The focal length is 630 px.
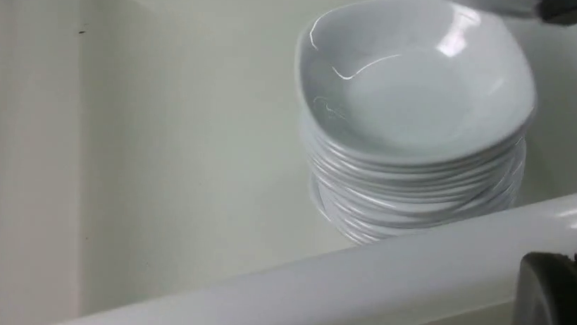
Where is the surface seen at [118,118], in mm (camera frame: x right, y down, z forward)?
(-143, -37, 546)

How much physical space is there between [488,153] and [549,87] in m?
0.14

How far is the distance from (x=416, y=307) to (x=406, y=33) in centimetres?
17.3

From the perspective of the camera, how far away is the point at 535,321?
0.10 metres

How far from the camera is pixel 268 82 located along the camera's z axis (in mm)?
543

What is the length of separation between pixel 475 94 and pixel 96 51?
381mm

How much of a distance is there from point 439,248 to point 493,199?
96 millimetres

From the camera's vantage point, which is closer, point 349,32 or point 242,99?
point 349,32

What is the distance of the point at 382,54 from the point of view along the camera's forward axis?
377 millimetres

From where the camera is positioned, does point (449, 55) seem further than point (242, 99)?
No

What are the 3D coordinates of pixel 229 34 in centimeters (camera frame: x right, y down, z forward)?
(-5.4, -11.8, 58.6)

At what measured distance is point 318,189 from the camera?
0.45 meters

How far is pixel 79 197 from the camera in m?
0.50

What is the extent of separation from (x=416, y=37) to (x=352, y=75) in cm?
4.4

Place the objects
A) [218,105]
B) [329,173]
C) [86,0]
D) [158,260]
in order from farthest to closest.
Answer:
1. [86,0]
2. [218,105]
3. [158,260]
4. [329,173]

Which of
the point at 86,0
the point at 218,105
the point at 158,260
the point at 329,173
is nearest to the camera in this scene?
the point at 329,173

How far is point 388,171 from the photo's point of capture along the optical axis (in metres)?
0.33

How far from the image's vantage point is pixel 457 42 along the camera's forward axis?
367 millimetres

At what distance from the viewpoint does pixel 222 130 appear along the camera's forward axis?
0.52 m

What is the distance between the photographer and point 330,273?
0.27m

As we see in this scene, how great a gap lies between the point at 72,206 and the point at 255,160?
0.14 metres

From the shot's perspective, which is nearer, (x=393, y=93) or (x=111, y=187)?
(x=393, y=93)

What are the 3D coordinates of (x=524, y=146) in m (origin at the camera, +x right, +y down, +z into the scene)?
(0.136, -0.009, 0.362)
